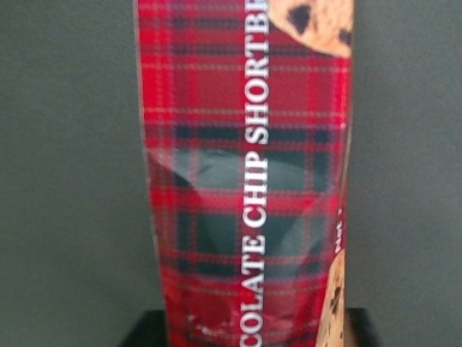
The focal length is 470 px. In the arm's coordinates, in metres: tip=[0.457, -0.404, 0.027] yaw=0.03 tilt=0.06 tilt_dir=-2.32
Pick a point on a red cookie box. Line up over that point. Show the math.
Red cookie box: pixel (251, 179)
Where the gripper would land: (255, 301)
Gap right in the picture ≈ 0.009 m
Gap up in the picture ≈ 0.067 m
Picture right, in the arm's axes = (cos(yaw), sin(yaw)) = (cos(0.03), sin(0.03)) = (1.000, 0.030)
Picture up, in the arm's axes = (-sin(yaw), cos(yaw)) = (-0.030, 1.000)
Move = gap right * picture right + gap up * picture up = 0.009 * (1.000, 0.030) + 0.067 * (-0.030, 1.000) = (0.007, 0.067) m
New position = tip + move = (0.457, -0.404) + (0.007, 0.067) = (0.464, -0.337) m
Distance to move = sqrt(0.007^2 + 0.067^2) = 0.067 m
Lined up before moving (within 0.02 m)? 0.067 >= 0.02, so no
